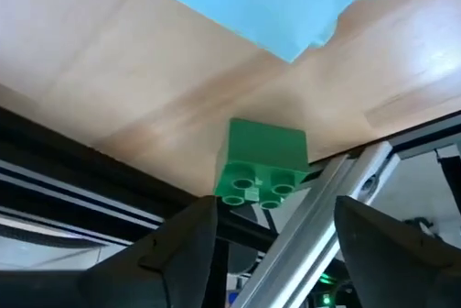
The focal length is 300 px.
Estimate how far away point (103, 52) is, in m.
0.091
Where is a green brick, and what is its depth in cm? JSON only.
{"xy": [262, 159], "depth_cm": 11.1}
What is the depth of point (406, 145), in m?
0.129
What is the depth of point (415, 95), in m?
0.104
